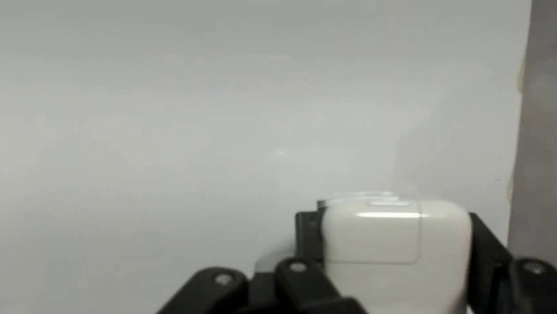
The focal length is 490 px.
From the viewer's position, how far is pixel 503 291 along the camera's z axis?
4.98 inches

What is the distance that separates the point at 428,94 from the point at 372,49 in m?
0.034

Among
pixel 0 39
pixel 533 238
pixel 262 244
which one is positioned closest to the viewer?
pixel 0 39

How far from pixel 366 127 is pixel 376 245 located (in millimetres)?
83

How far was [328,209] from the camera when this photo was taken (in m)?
0.150

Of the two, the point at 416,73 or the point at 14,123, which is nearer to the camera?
the point at 14,123

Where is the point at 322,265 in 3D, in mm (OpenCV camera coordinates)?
(13, 33, 147)

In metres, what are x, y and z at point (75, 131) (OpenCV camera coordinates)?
(-0.078, -0.010, 0.195)

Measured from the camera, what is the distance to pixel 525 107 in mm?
234

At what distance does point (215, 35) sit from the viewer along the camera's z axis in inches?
7.91

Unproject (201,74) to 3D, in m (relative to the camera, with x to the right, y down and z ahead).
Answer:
(-0.031, -0.033, 0.202)

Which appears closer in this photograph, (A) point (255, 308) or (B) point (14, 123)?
(A) point (255, 308)

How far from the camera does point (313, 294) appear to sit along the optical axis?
11.0cm

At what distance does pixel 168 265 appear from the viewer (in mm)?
208

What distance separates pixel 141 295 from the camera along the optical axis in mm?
207

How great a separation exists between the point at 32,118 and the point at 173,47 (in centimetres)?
5.9

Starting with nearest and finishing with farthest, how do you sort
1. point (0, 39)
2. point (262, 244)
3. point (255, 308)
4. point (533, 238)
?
point (255, 308) → point (0, 39) → point (262, 244) → point (533, 238)

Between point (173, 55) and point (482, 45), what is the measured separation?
0.138m

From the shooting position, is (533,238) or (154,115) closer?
(154,115)

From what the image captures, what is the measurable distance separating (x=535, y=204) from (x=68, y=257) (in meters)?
0.218

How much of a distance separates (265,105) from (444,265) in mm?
101

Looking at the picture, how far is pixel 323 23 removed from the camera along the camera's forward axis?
208mm

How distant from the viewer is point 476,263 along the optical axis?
142 millimetres
